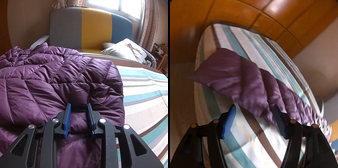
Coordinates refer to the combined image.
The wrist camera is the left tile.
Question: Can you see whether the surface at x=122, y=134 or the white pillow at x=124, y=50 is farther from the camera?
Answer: The white pillow at x=124, y=50 lies farther out.

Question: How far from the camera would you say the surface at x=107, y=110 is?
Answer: The depth is 10.8 centimeters.

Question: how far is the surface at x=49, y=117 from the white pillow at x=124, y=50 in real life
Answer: That's roughly 68.0 centimeters.

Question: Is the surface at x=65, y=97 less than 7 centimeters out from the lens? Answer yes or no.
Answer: No

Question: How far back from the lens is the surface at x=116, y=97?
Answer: It's roughly 12.1 centimeters from the lens.

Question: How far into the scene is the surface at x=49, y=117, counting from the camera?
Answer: The depth is 9.2 centimeters.

